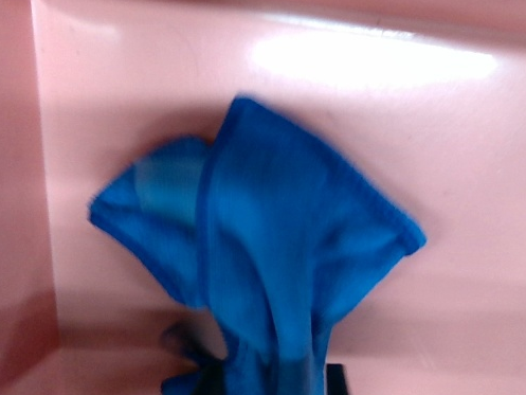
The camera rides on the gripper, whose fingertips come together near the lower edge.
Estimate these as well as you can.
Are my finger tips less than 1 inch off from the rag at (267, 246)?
no
